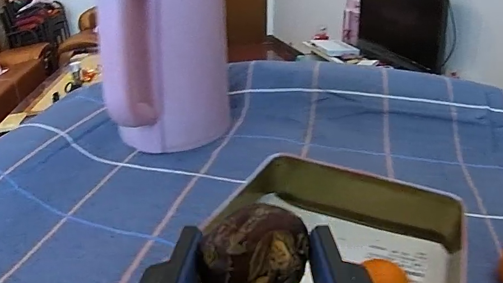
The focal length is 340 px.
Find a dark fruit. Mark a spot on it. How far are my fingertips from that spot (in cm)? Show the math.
Where the fingertips would meet: at (254, 238), depth: about 13.1 cm
Dark fruit: at (254, 256), depth: about 10.0 cm
Ahead = object depth - fingertip depth = 10.0 - 13.1 = -3.1 cm
Right of the fingertips: about 0.0 cm
Down from the fingertips: about -0.2 cm
Distance = sqrt(ahead^2 + right^2 + down^2) = sqrt((-3.1)^2 + 0.0^2 + (-0.2)^2) = 3.1 cm
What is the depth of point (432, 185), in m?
0.301
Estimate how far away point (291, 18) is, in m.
3.648
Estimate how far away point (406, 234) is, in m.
0.239
